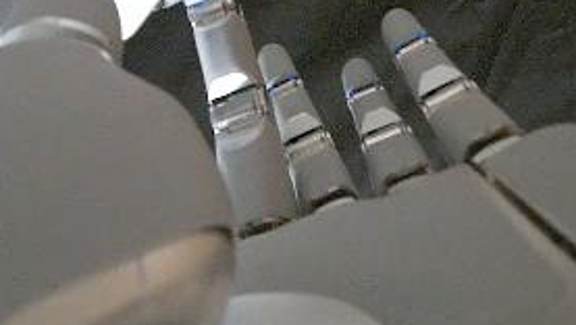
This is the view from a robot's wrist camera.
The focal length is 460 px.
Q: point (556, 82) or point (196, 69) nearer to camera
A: point (556, 82)
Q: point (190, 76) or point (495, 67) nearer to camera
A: point (495, 67)
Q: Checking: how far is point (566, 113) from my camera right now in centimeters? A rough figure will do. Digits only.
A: 45
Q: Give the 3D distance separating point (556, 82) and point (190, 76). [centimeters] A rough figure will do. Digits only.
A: 49
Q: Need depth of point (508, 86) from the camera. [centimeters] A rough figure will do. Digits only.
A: 48
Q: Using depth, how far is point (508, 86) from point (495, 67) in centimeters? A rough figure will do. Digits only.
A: 2
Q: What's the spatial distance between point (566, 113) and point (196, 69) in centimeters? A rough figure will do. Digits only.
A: 49
